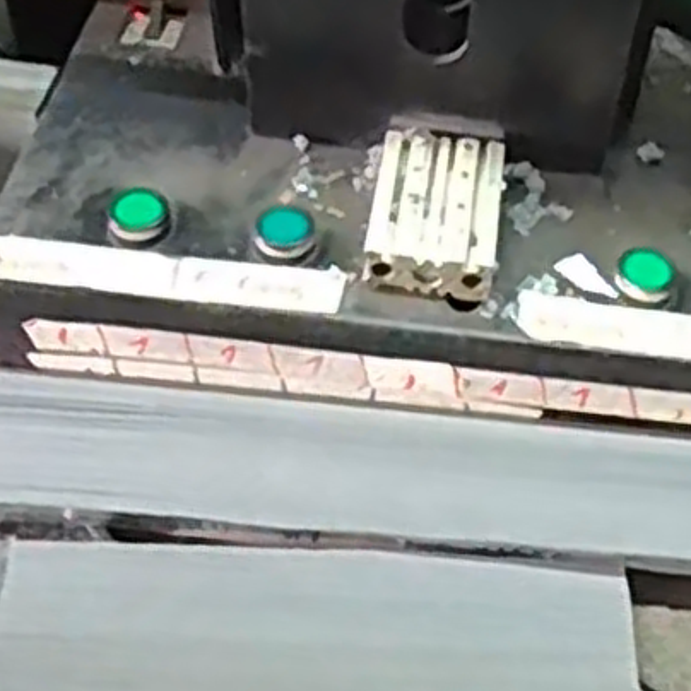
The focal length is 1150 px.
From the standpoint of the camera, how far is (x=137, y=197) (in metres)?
0.546

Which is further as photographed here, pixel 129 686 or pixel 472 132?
pixel 472 132

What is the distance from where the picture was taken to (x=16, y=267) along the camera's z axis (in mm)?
535

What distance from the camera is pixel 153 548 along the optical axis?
20.50 inches

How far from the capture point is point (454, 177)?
0.538 metres

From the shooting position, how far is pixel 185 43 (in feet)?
2.106

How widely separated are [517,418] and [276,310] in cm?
12.7

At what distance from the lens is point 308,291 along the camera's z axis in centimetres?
52.8

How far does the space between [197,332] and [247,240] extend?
0.160ft

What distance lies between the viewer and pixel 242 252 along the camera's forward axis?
0.541m

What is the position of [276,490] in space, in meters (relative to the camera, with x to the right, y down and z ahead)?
(-0.031, 0.065, 0.529)

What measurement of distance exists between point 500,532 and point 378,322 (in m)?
0.107

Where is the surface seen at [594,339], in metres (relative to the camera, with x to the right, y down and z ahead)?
(0.112, -0.003, 0.513)

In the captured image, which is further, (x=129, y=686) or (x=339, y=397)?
(x=339, y=397)

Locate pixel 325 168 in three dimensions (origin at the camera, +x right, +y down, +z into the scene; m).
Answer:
(-0.010, -0.089, 0.574)

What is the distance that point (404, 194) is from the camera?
0.530 meters

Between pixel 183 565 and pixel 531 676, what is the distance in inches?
6.15

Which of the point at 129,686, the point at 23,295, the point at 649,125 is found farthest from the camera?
the point at 649,125

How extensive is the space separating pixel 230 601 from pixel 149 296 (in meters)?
0.140

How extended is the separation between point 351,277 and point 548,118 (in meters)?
0.134

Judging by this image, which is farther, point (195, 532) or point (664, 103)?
point (664, 103)

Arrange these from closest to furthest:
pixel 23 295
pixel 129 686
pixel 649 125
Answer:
pixel 129 686 < pixel 23 295 < pixel 649 125

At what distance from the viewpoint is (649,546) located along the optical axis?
0.506m
